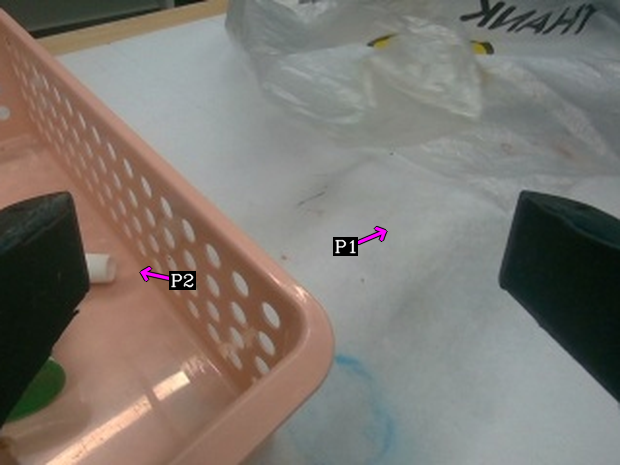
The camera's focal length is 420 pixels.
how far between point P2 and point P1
14 cm
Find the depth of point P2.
21 cm
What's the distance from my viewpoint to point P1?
26 cm
